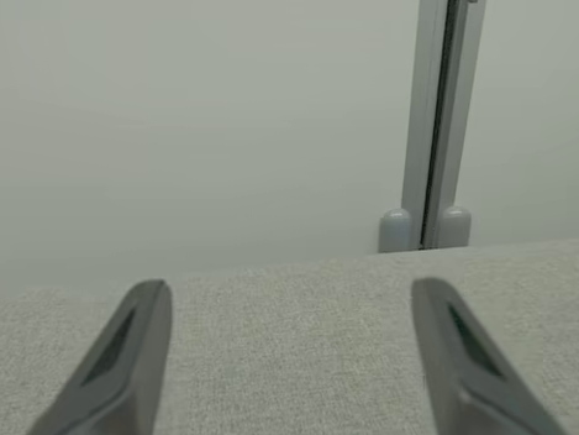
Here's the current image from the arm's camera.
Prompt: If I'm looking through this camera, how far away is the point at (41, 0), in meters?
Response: 0.579 meters

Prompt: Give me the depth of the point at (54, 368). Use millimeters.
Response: 291 millimeters

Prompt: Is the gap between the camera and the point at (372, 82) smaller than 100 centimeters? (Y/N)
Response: Y

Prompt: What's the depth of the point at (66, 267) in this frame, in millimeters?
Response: 703 millimeters

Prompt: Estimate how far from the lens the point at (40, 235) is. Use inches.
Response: 27.0 inches

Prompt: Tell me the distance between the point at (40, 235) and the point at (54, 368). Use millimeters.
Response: 431 millimeters

